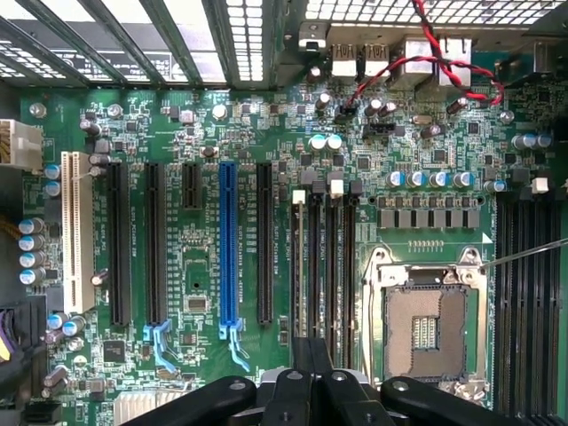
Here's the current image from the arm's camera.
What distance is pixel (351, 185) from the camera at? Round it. roughly 19cm
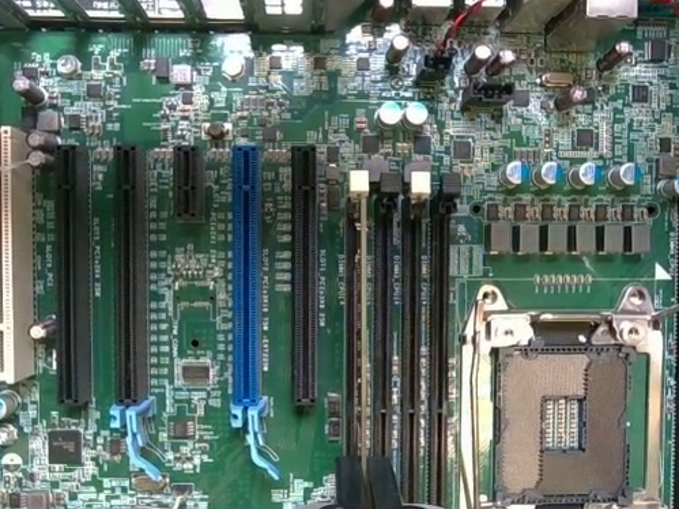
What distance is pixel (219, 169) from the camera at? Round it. roughly 20cm
